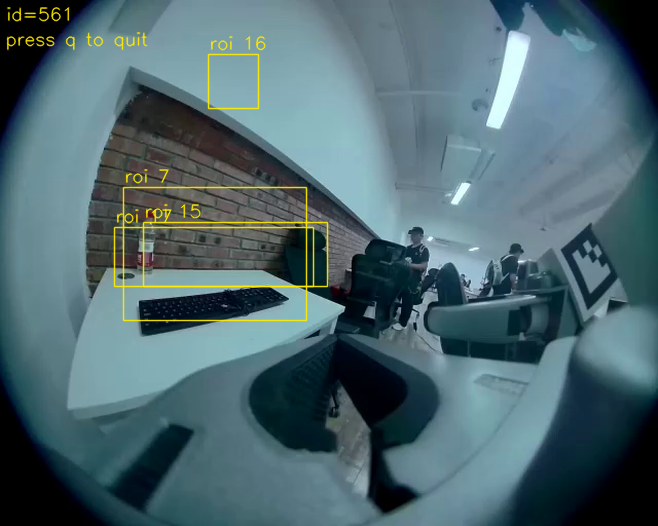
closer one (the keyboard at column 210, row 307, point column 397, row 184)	the keyboard at column 210, row 307
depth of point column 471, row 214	3194 mm
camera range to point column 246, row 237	820 mm
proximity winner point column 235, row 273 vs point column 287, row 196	point column 235, row 273
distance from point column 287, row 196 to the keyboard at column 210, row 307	874 mm
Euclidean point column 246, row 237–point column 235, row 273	221 mm
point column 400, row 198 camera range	4017 mm
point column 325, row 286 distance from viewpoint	1283 mm
